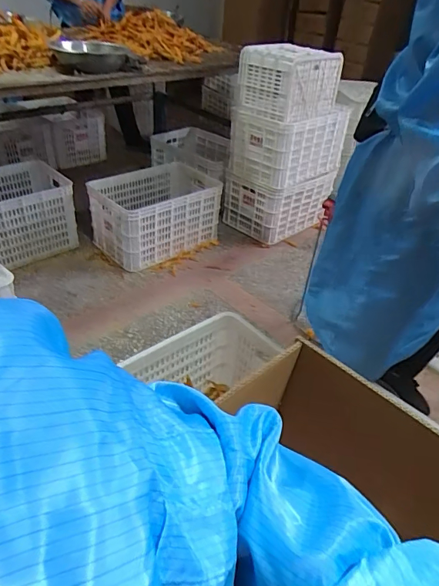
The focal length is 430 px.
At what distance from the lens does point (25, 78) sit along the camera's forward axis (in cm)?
138.6

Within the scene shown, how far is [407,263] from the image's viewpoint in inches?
30.67

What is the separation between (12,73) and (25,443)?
5.091 feet

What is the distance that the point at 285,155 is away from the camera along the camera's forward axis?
69.77 inches

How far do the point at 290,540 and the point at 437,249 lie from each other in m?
0.611

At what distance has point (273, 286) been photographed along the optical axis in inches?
68.72

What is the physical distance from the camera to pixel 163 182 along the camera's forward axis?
2044mm

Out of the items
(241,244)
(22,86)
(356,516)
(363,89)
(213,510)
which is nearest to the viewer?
(213,510)

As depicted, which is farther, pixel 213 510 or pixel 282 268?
pixel 282 268

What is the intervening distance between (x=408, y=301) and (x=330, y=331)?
0.216 meters

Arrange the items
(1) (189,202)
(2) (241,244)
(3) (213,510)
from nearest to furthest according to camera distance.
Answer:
(3) (213,510)
(1) (189,202)
(2) (241,244)

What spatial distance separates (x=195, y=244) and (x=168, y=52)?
79.5 centimetres

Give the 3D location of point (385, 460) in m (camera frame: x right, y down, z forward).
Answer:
(0.205, 0.207, 0.532)

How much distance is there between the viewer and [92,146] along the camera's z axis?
250.0 cm

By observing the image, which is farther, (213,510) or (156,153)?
(156,153)

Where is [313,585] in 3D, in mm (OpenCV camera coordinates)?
(59, 183, 269)

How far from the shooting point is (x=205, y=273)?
1809 mm

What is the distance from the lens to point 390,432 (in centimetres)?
53.2

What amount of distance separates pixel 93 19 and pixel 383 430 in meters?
2.250

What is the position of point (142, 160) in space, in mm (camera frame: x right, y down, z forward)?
(-493, -841, 2740)

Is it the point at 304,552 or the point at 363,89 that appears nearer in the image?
the point at 304,552

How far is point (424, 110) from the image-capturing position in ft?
1.928

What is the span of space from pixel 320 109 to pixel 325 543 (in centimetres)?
181.1
